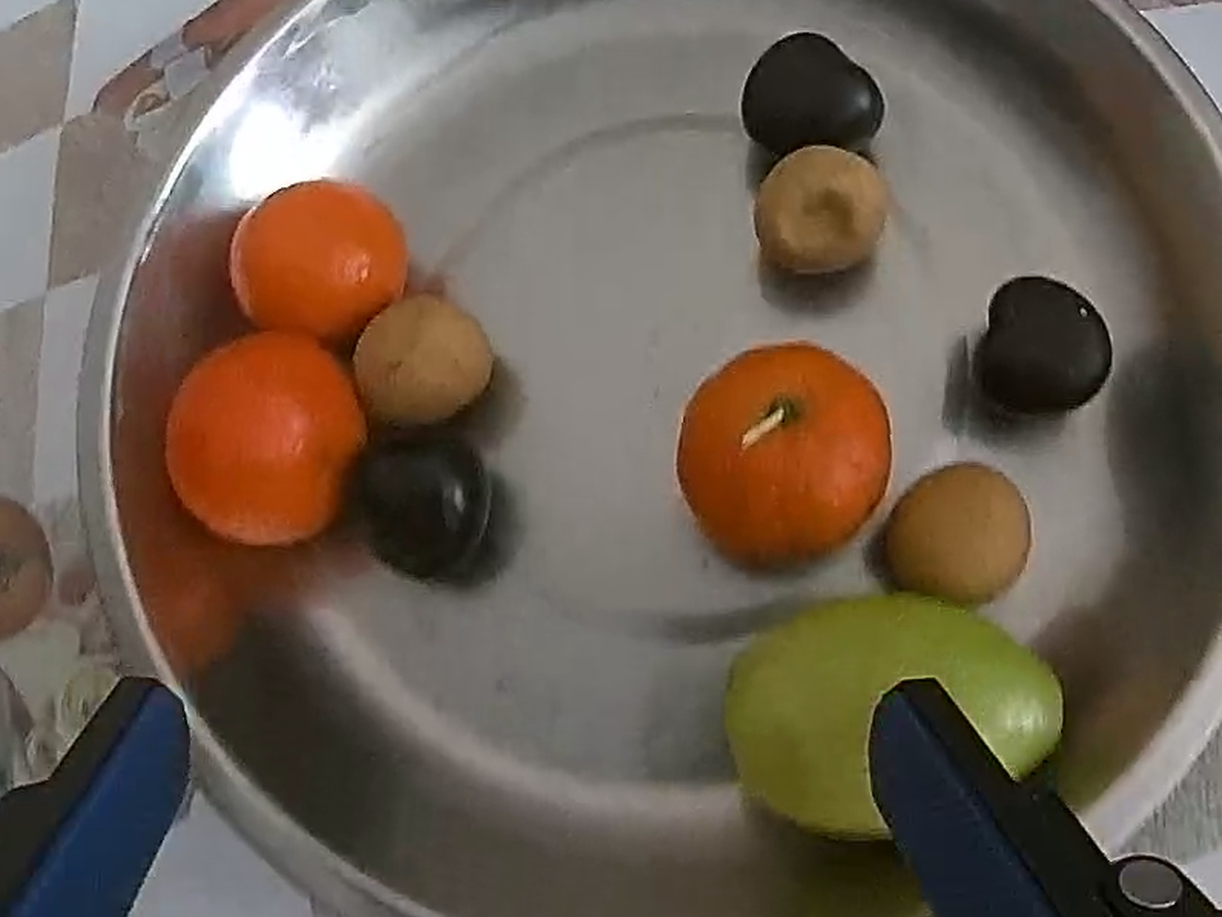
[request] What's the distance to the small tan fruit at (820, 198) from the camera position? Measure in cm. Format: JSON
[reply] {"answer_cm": 16.7}
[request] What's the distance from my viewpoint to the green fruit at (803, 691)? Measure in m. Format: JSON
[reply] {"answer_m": 0.134}
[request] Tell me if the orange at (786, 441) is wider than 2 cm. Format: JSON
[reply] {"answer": true}
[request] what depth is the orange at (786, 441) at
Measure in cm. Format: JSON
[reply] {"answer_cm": 14.5}
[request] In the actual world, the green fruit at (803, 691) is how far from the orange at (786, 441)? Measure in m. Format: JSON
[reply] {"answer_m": 0.039}
